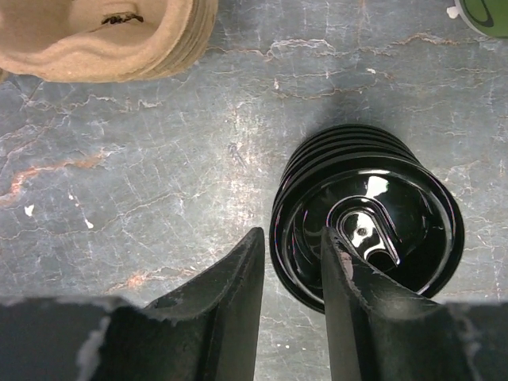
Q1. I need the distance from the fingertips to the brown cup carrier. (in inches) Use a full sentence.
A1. The gap between the jaw tips and the brown cup carrier is about 5.0 inches.

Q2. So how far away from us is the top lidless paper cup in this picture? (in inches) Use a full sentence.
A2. The top lidless paper cup sits 5.9 inches from the camera.

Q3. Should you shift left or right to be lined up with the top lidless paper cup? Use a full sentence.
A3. From the hand's current position, the top lidless paper cup is to the right.

